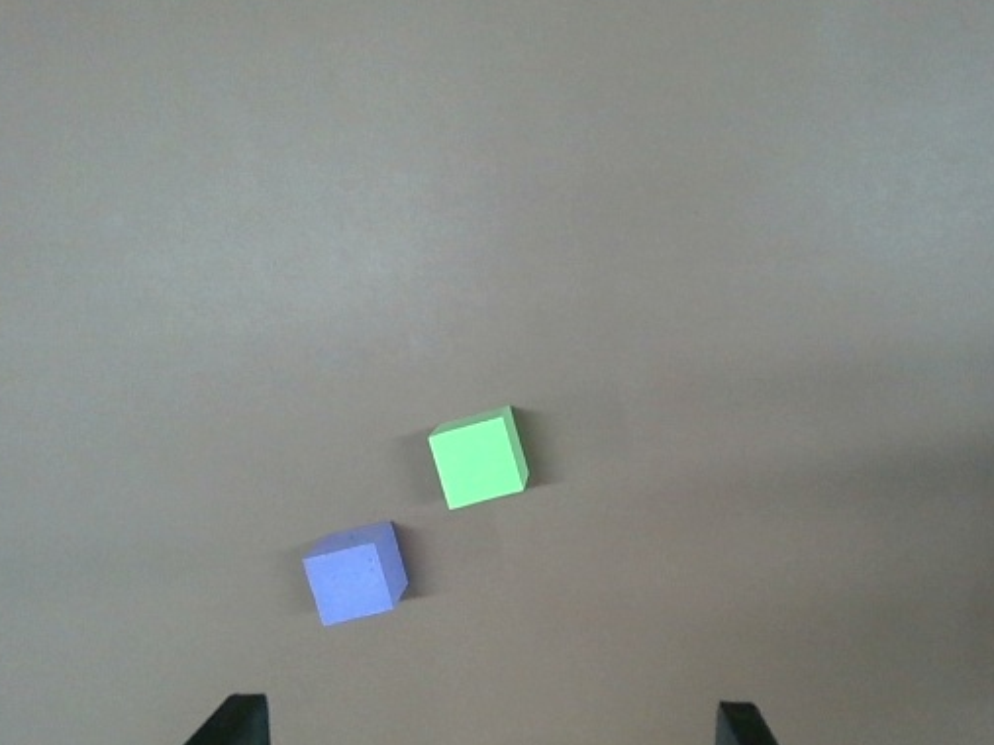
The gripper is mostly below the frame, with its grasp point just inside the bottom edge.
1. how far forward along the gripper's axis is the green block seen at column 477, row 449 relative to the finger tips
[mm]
Around 422mm.
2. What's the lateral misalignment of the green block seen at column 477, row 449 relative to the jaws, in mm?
Left: 39mm.
